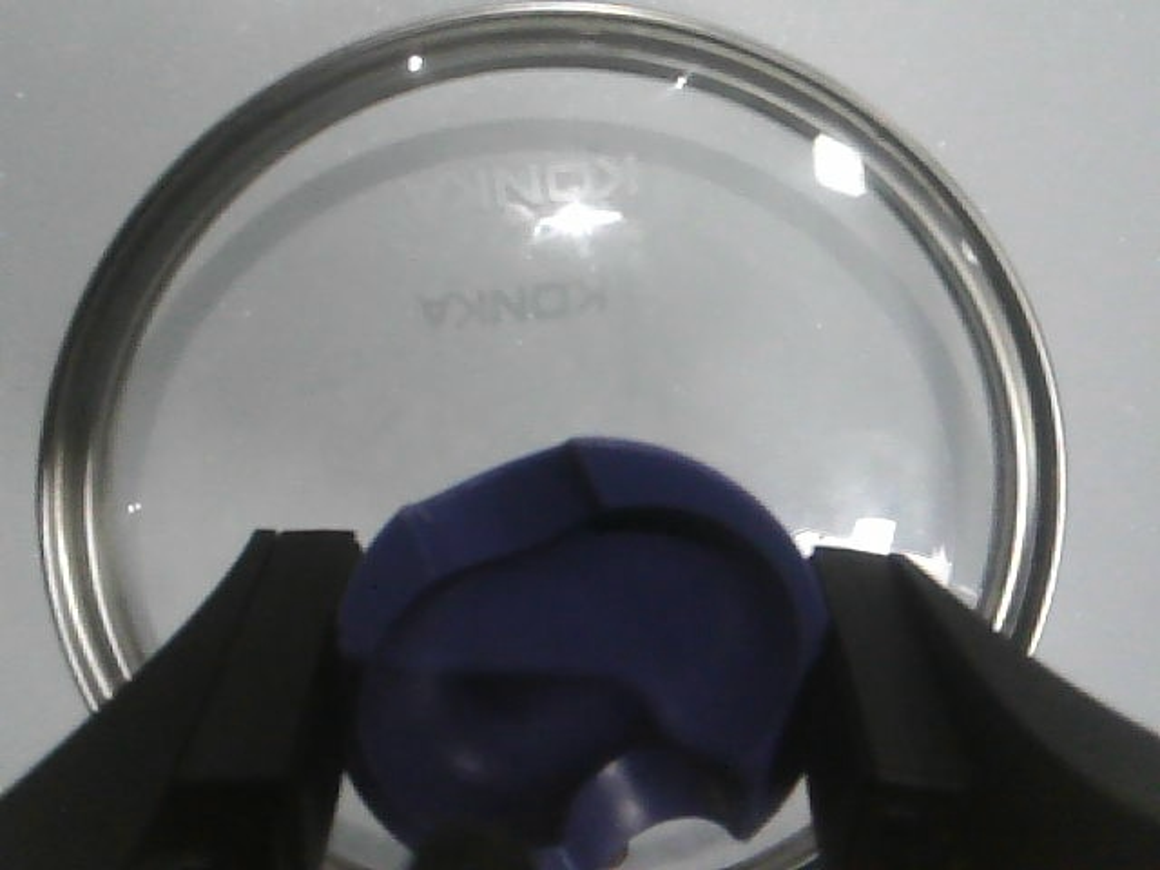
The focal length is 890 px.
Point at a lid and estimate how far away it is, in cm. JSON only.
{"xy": [493, 236], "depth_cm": 16.1}
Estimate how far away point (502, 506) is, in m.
0.089
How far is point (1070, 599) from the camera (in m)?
0.175
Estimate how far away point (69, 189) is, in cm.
15.7
